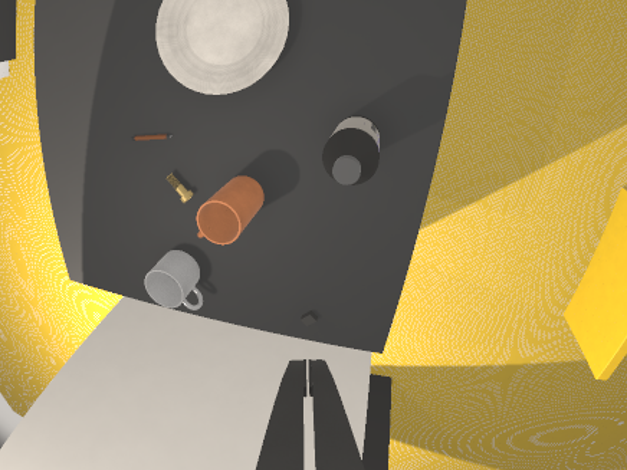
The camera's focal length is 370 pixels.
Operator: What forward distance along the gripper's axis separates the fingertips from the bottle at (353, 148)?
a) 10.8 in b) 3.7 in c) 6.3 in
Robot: a
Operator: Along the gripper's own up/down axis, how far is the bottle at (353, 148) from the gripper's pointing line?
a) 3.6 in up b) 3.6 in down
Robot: a
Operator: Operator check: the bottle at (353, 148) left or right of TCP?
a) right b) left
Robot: a
